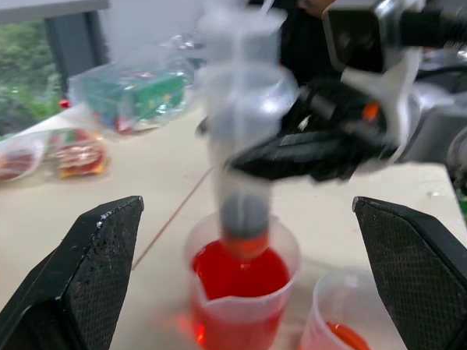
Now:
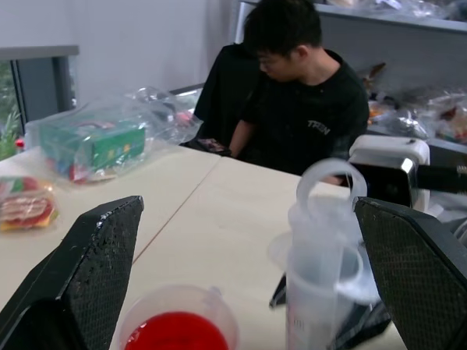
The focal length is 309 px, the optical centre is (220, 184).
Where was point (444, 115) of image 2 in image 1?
out of view
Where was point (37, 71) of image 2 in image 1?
[72, 27]
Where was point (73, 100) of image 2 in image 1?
[109, 53]
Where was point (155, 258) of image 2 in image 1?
[204, 198]
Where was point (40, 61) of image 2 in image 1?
[72, 18]
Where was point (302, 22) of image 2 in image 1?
out of view
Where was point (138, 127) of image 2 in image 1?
[177, 74]
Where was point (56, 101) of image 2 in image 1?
[92, 56]
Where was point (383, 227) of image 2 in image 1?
on the gripper
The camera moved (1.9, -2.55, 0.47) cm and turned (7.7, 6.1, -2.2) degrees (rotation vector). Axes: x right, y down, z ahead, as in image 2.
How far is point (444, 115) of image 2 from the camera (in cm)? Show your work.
Same point in image 1: out of view, so can't triangulate
Depth ≈ 142.0 cm
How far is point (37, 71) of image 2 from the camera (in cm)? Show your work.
Same point in image 1: (72, 27)
Lens distortion: small
Without the rotation = (72, 27) rotated by (-7.7, -6.1, 2.2) degrees = (45, 63)
Shift in x = 45 − 37 = 8 px, too small to triangulate
Depth ≈ 83.4 cm
